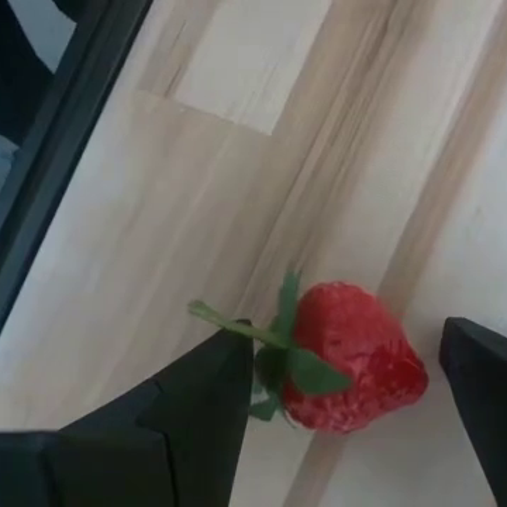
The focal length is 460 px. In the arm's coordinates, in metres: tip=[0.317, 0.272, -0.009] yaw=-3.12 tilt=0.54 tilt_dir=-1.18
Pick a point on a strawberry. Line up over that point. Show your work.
Strawberry: pixel (347, 358)
Spot straight below the gripper: (352, 334)
Gap right in the picture ≈ 0.001 m
Gap up in the picture ≈ -0.005 m
Picture right, in the arm's axes = (cos(yaw), sin(yaw)) = (cos(-3.12), sin(-3.12)) = (-1.000, -0.022)
Picture up, in the arm's axes = (-sin(yaw), cos(yaw)) = (0.022, -1.000)
Move = gap right × picture right + gap up × picture up = 0.001 × (-1.000, -0.022) + (-0.005) × (0.022, -1.000) = (-0.001, 0.005) m
Goal = tip + move = (0.317, 0.272) + (-0.001, 0.005) = (0.316, 0.277) m
Distance to move = √((-0.001)² + 0.005²) = 0.005 m
Lined up to begin with (within 0.02 m)? 0.005 < 0.02, so yes
